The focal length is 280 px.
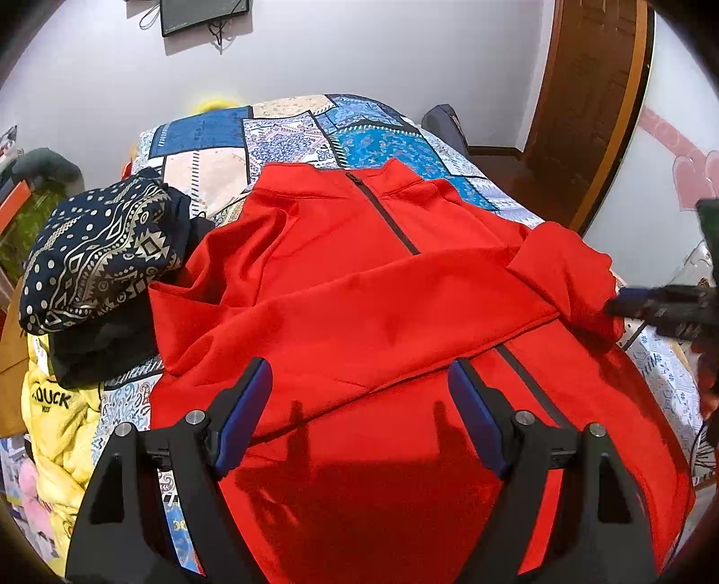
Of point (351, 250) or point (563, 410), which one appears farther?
point (351, 250)

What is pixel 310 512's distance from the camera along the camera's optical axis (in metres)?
0.115

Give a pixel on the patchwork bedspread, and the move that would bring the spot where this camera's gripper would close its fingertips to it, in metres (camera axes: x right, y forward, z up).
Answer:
(287,134), offset (-0.158, 0.384, 0.371)

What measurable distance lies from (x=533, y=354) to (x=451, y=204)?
0.237m

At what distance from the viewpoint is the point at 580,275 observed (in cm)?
22.5

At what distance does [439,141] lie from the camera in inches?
21.96

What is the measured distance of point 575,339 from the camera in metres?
0.208

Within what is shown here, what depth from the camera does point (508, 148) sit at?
1736 millimetres

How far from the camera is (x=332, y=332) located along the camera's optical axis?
20.2cm

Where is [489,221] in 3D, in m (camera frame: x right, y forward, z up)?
(0.182, 0.351, 0.097)

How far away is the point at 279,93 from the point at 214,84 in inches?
13.14

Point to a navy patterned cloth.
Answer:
(98, 252)

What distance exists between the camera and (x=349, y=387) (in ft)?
0.547

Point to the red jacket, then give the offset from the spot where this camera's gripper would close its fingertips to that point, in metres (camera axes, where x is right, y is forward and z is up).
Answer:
(359, 287), offset (-0.001, 0.092, 0.037)

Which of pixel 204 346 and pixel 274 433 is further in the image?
pixel 204 346

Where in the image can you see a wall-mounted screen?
(202, 12)

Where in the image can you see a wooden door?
[583,112]

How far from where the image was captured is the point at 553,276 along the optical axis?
24.8cm

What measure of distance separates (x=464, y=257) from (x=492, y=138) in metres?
1.947

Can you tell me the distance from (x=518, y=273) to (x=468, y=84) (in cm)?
168.4

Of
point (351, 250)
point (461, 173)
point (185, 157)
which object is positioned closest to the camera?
point (351, 250)

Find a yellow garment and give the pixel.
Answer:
(54,404)

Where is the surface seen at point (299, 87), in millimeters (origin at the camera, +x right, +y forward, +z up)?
(-298, 1057, 992)
